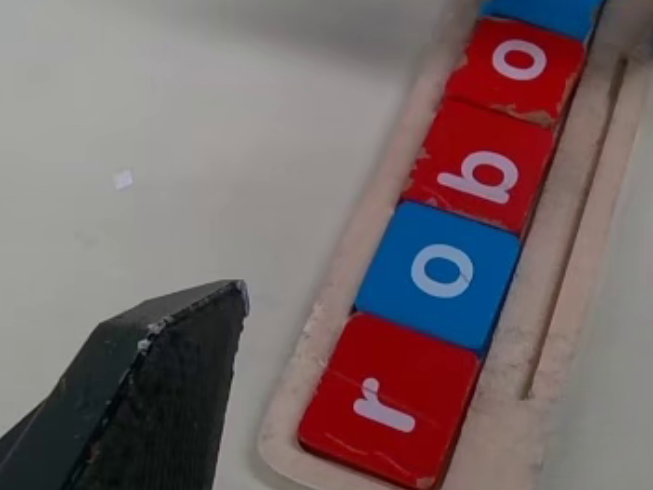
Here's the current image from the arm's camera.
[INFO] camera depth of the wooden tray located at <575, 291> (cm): 16.2
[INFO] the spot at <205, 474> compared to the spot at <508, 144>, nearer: spot at <205, 474>
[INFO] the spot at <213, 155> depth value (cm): 19.9
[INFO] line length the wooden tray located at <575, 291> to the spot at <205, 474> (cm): 10.4
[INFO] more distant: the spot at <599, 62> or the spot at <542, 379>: spot at <599, 62>
